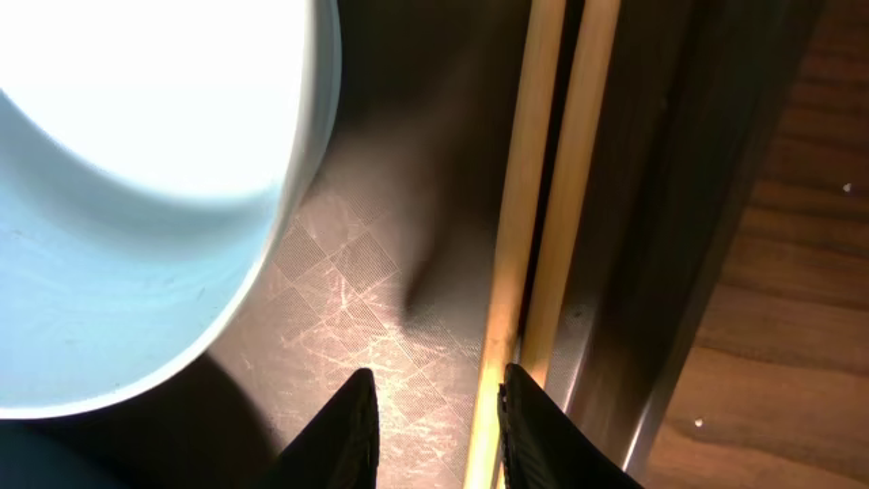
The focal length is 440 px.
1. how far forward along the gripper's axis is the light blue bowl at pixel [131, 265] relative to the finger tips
0.014 metres
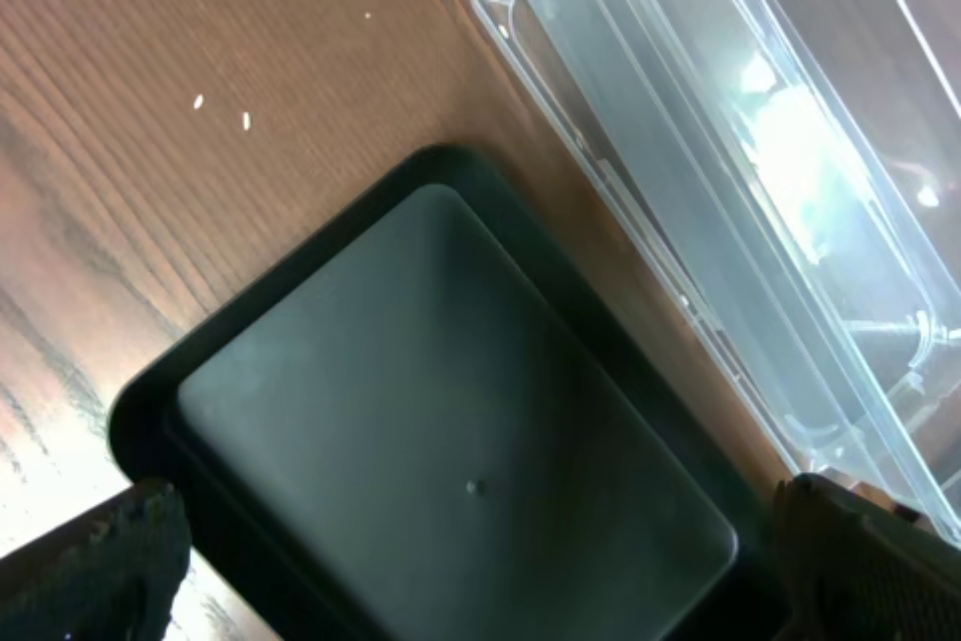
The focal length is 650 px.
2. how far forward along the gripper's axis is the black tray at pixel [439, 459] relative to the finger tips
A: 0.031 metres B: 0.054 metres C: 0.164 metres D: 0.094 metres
C
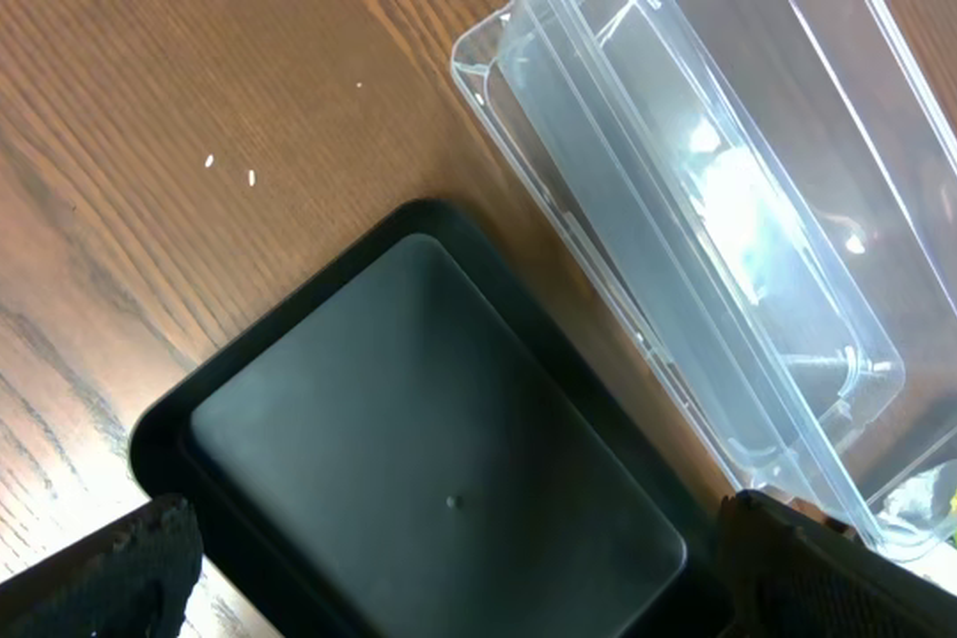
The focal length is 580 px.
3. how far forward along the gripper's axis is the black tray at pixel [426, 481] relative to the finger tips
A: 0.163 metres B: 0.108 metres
A
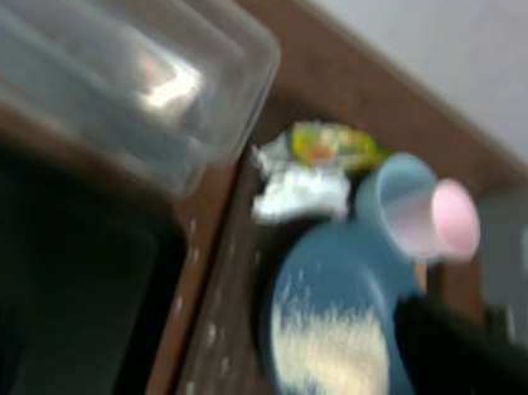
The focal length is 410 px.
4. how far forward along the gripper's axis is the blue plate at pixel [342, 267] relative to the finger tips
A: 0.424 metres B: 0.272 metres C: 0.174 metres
B
